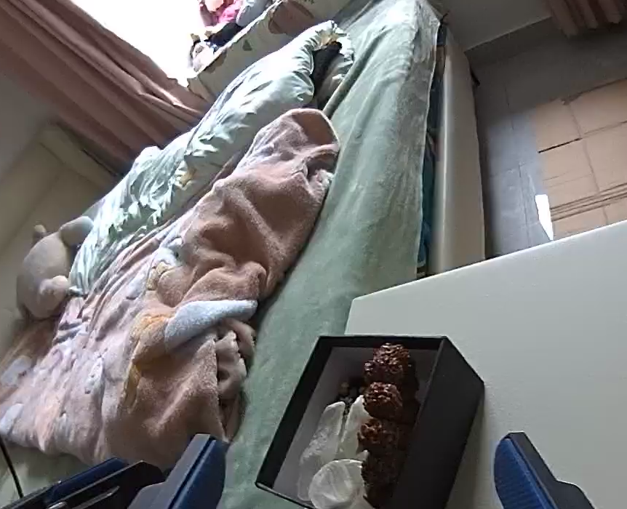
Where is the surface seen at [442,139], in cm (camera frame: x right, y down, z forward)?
(25.1, -23.7, 85.4)

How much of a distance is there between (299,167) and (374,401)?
43.3 centimetres

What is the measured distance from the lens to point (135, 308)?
61.2 cm

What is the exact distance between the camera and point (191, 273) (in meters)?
0.55

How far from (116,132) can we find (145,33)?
20.73 inches

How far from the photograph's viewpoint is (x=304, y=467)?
26.5 centimetres

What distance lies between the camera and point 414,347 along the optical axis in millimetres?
250

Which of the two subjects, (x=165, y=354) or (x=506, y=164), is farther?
(x=506, y=164)

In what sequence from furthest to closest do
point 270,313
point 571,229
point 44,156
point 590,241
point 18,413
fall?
point 44,156
point 18,413
point 571,229
point 270,313
point 590,241

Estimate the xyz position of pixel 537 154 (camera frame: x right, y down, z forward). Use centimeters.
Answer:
(57.1, -28.0, 105.1)

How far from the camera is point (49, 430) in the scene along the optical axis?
2.501 feet

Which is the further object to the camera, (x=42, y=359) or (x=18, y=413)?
(x=42, y=359)

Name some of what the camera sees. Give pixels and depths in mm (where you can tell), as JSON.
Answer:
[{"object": "bracelet", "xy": [387, 399]}, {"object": "box", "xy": [445, 450], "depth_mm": 225}]

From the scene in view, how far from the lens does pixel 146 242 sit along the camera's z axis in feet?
3.10

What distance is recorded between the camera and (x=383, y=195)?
55.0cm

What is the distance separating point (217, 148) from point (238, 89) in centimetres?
21.3

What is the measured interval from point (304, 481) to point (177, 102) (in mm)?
1966

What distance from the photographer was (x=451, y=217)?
2.350 ft
